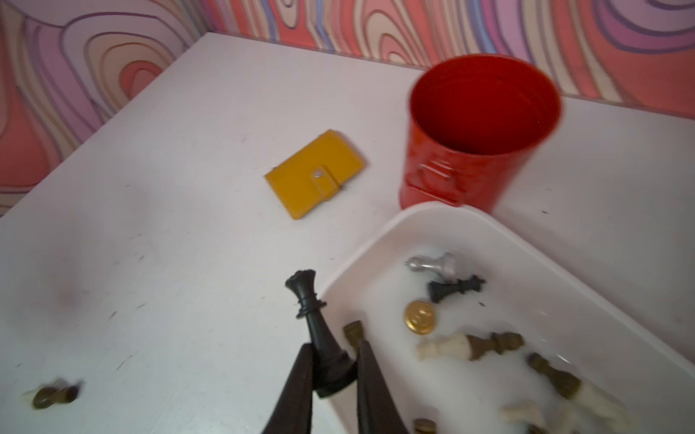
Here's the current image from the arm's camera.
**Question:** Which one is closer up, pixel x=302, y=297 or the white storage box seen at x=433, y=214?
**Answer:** Pixel x=302, y=297.

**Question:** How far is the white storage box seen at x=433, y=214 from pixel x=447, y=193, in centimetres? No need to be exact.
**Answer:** About 2 cm.

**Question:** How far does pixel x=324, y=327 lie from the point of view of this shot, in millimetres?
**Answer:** About 99 mm.

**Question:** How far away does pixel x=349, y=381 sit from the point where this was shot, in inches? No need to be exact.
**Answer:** About 4 in.

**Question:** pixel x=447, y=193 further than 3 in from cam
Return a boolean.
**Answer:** True

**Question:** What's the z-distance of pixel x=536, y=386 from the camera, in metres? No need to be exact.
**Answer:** About 0.18 m.

